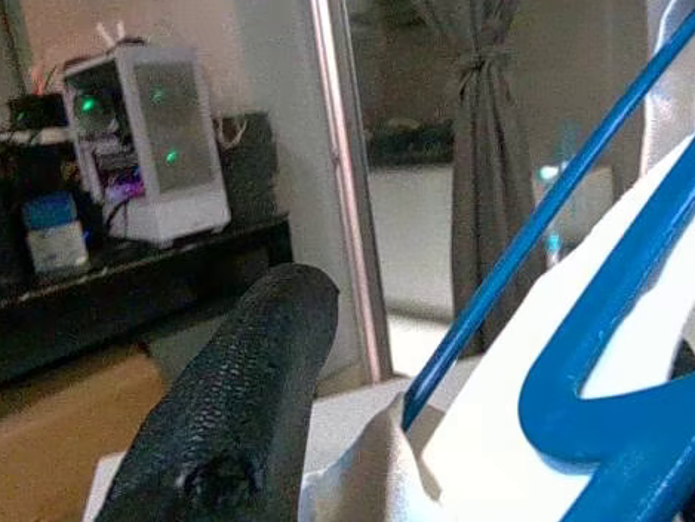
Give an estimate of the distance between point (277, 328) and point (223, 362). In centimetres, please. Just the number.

0.9

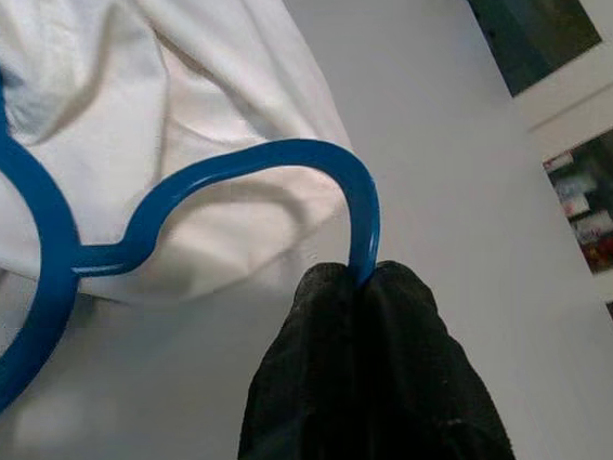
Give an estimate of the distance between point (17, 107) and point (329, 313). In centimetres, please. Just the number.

8.7

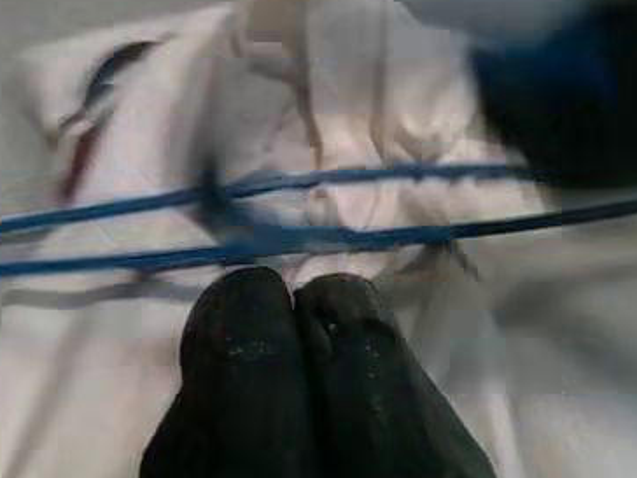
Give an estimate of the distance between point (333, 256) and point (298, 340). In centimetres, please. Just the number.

7.4

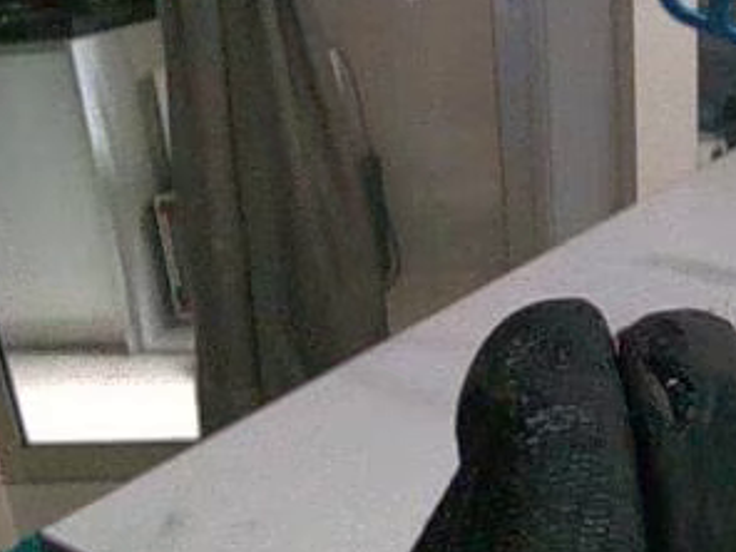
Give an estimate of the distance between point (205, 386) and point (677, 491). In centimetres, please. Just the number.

129.6

